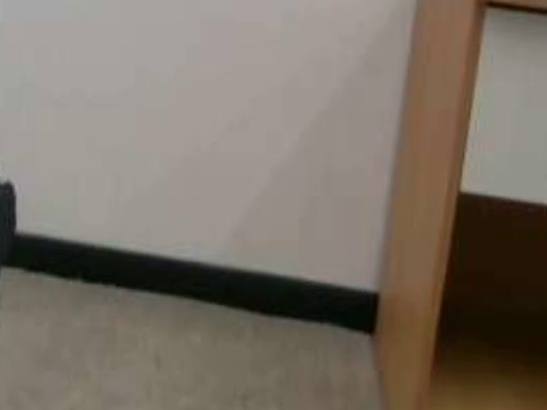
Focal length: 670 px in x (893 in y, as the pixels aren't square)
- spatial distance the surface at (x=366, y=270) to the surface at (x=385, y=147): 6.1 in
- depth reading for the surface at (x=250, y=32): 39.6 in
- the surface at (x=247, y=203) distance from lens: 42.0 in
